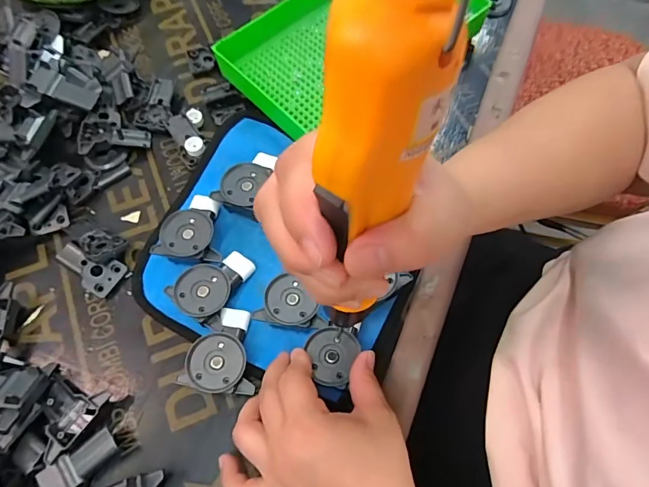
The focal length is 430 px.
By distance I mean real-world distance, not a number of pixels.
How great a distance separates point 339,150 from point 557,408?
230 mm

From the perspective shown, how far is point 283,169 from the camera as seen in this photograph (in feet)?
0.547

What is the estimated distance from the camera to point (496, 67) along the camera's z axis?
45.8 centimetres

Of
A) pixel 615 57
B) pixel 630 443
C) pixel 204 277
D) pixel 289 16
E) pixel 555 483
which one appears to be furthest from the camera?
pixel 615 57

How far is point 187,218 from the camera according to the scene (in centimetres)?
36.2

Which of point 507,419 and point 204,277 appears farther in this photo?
point 204,277

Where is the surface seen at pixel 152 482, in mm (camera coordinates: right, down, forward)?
(-117, 163, 286)

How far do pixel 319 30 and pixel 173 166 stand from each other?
0.695ft

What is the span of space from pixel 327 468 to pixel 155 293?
20.6cm

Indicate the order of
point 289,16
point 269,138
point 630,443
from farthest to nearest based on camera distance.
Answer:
point 289,16
point 269,138
point 630,443

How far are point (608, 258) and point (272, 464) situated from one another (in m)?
0.243

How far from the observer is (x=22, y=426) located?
0.305m

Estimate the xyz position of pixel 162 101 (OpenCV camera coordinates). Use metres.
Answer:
(-0.160, -0.140, 0.443)

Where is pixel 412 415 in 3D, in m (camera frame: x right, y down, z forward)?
(0.067, 0.131, 0.320)

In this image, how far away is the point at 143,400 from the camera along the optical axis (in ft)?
1.073

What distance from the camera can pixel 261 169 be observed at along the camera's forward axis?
1.274 feet

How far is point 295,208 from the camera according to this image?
15.9 centimetres

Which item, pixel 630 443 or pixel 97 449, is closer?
pixel 630 443

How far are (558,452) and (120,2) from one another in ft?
1.950

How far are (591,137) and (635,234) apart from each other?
6.4 centimetres

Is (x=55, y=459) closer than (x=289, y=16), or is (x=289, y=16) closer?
(x=55, y=459)

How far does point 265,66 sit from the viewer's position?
0.451 meters

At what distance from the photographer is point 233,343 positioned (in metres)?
0.318
